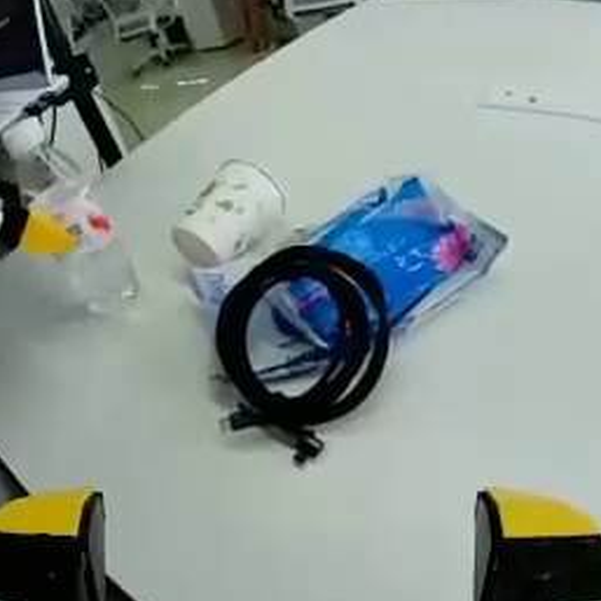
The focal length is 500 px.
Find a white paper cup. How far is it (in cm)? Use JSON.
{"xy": [239, 206], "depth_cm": 39.3}
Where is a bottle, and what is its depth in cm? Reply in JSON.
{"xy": [52, 183], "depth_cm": 35.9}
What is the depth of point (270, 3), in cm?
342.1
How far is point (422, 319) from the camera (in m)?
0.32
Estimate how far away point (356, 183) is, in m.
0.46
